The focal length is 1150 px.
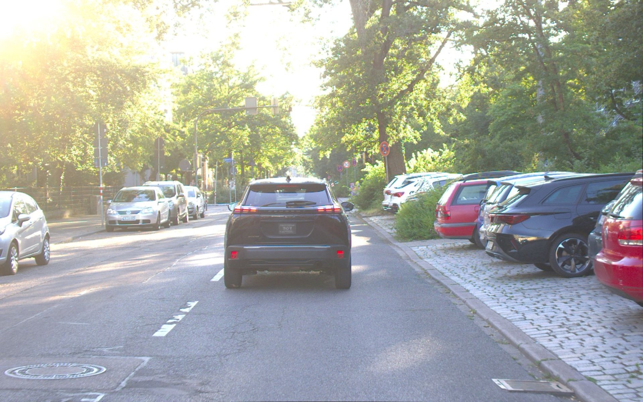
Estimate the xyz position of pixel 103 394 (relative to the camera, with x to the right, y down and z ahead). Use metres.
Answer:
(-1.49, 1.36, 7.94)

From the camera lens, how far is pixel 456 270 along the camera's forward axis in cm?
1959

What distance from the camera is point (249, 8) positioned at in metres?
43.7

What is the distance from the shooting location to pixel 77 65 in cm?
4050

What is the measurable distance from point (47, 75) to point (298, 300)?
29.5m

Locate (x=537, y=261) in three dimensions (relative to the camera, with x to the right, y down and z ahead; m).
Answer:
(3.13, 0.92, 16.43)

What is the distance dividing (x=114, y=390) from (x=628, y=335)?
16.7 ft

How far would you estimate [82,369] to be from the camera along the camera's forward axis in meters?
8.93

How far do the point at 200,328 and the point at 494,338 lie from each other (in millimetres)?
2947

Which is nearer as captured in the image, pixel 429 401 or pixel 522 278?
pixel 429 401

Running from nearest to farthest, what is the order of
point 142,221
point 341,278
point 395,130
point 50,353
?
point 50,353 → point 341,278 → point 142,221 → point 395,130

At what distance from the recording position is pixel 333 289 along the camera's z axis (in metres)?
15.7

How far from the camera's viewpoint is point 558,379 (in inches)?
365

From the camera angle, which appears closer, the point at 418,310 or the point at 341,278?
the point at 418,310

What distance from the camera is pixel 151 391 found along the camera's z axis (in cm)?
808

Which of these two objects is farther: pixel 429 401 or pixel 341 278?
pixel 341 278

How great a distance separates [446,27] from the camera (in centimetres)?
4116

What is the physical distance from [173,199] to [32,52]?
26.9 feet

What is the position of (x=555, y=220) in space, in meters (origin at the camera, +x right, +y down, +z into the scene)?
(3.35, 0.33, 16.32)

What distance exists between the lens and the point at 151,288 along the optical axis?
1565cm

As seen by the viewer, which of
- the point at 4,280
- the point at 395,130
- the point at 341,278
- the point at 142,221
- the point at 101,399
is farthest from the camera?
the point at 395,130

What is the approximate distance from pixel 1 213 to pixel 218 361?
1196 cm

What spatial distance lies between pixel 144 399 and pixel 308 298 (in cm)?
677
